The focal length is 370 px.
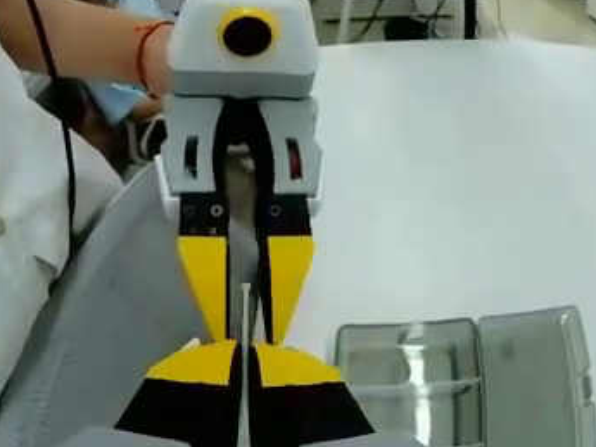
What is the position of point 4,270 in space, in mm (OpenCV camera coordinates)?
(-163, 32, 157)

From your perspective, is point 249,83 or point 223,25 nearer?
point 223,25

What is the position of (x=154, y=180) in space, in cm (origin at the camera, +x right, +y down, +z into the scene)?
(-12.2, -3.6, 29.3)

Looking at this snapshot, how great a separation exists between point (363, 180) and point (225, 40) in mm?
327

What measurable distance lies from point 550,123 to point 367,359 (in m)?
0.46

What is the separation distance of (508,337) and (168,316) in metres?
0.30

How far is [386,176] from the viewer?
449 millimetres

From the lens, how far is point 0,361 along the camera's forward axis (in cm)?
15.4

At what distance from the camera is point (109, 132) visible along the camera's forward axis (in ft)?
3.82

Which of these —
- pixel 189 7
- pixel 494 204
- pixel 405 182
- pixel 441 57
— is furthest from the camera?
pixel 441 57

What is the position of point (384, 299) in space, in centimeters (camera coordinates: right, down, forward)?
(8.5, 7.5, 34.6)

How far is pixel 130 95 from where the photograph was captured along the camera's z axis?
2.999 ft

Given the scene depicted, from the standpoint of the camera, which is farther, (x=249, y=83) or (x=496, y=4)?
(x=496, y=4)

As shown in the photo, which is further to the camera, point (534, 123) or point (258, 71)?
point (534, 123)

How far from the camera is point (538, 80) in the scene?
0.55 m

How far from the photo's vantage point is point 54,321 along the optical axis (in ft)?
0.69

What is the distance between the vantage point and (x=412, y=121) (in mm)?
512

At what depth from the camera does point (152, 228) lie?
0.29 m

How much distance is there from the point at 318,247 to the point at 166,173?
25.3 cm

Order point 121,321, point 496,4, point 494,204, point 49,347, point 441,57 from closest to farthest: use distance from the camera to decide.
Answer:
point 49,347 → point 121,321 → point 494,204 → point 441,57 → point 496,4

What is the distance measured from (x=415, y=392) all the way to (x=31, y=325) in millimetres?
299

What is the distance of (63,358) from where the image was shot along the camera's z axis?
0.21 metres

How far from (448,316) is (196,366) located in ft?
0.96
